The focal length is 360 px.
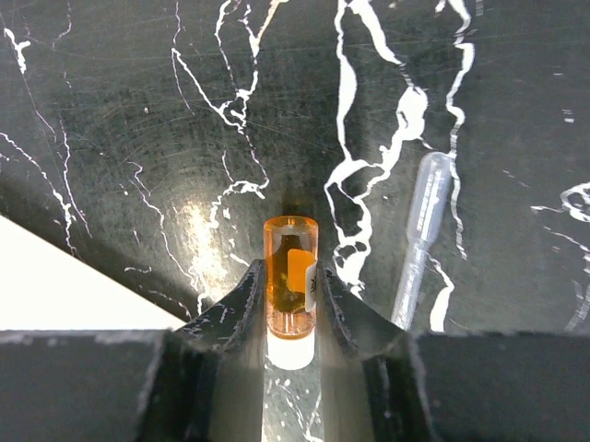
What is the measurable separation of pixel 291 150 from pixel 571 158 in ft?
0.385

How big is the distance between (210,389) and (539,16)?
16.7 centimetres

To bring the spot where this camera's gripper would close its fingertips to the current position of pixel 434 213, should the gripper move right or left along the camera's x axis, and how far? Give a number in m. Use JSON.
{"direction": "right", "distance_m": 0.062}

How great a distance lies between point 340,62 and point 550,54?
81 millimetres

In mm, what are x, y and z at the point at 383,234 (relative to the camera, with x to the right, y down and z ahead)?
(38, 4, 162)

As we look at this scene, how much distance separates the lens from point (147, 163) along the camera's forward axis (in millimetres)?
155

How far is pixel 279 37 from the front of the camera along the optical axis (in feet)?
0.456

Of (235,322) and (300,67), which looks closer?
(235,322)

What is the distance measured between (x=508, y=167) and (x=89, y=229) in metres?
0.188

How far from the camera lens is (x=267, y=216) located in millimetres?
161

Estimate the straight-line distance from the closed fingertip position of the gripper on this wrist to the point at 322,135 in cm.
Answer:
5.8

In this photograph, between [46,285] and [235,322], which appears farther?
[46,285]

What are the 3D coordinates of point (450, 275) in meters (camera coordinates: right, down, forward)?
(0.071, 0.024, 0.168)

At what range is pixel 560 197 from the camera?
15.5 centimetres

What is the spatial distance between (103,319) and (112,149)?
77 millimetres

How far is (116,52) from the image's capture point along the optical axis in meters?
0.142

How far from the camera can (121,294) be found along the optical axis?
157 millimetres

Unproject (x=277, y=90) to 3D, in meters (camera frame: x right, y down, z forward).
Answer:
(-0.009, -0.054, 0.145)

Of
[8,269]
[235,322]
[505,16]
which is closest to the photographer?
[235,322]

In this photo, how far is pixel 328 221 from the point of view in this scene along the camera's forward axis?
0.529 ft

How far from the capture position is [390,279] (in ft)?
0.554

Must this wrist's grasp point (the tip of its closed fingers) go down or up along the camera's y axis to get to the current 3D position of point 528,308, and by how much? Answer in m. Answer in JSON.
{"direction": "down", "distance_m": 0.021}

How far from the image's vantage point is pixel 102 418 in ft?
0.097

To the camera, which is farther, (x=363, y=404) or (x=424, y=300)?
(x=424, y=300)

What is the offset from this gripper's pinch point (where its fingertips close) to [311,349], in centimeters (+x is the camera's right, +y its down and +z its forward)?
(0.7, 3.3, 0.3)

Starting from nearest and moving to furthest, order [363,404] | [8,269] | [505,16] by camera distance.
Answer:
[363,404] < [505,16] < [8,269]

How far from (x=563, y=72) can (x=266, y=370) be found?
0.614 ft
